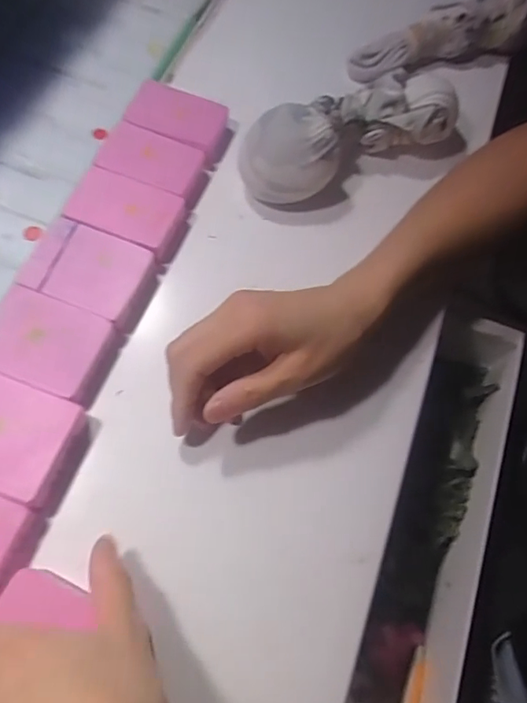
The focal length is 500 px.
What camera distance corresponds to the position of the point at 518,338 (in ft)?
1.276

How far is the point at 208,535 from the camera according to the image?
0.912 feet

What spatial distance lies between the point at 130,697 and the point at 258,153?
1.002 feet

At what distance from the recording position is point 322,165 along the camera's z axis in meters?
0.339

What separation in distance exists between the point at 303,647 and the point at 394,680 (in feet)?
0.424

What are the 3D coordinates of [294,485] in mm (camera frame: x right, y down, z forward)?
(18, 78, 292)

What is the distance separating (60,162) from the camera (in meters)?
0.359

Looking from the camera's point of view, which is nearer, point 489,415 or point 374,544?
point 374,544

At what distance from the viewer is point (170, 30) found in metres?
0.416

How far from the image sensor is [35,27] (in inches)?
16.04

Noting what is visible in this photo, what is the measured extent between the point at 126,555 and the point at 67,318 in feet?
0.466

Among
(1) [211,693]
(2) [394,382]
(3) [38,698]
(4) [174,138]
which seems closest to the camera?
(3) [38,698]

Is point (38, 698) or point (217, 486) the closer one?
point (38, 698)

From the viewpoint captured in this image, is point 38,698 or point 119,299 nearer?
point 38,698

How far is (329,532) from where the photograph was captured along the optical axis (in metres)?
0.285

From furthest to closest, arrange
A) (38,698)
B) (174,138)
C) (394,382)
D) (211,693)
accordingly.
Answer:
(174,138)
(394,382)
(211,693)
(38,698)

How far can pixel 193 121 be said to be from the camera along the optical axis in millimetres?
365

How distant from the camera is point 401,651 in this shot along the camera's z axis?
1.148ft

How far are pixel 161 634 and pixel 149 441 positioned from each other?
0.102 metres

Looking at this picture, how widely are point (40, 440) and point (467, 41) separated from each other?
432mm

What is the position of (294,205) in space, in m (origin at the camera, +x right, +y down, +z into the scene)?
(0.022, -0.103, 0.362)

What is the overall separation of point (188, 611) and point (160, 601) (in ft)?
0.052

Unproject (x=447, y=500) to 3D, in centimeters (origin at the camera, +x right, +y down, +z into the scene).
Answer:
(13.3, 10.9, 37.1)
